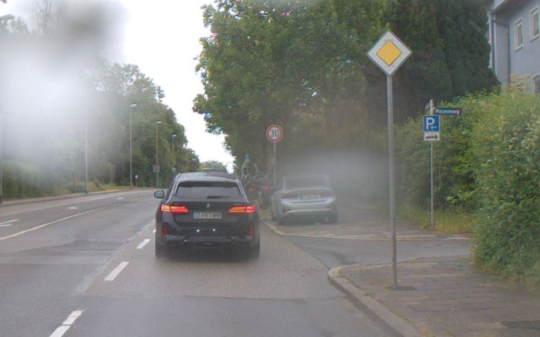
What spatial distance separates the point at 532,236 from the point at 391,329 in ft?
12.5

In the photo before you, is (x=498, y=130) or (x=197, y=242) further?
(x=197, y=242)

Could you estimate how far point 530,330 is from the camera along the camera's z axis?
27.7 feet

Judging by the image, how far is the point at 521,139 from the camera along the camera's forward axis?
41.2ft

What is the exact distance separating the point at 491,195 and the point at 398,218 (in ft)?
48.3

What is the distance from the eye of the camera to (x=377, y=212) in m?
31.1

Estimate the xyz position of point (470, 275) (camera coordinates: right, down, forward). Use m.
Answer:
(2.57, 1.32, 12.32)

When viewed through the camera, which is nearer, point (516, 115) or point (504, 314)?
point (504, 314)

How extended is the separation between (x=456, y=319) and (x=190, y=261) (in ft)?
24.5

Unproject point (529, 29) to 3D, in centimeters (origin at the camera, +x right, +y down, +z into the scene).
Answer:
(1115, -573, 4160)

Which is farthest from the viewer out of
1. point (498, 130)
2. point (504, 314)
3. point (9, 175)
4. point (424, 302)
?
point (9, 175)

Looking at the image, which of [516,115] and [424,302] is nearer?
[424,302]

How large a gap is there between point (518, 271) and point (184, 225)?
228 inches

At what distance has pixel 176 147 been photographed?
619 inches

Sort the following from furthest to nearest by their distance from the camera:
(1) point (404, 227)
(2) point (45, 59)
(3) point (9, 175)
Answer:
1. (2) point (45, 59)
2. (3) point (9, 175)
3. (1) point (404, 227)

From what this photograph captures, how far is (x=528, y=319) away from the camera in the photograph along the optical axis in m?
9.01

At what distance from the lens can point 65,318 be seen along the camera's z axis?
30.8ft

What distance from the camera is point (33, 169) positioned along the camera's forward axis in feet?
222

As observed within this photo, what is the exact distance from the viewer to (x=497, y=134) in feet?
44.1

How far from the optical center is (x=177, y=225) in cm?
1590

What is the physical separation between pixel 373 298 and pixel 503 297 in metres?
1.42

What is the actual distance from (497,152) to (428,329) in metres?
5.68

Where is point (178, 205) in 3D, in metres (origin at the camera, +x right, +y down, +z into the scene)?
(-1.54, 0.59, 15.84)
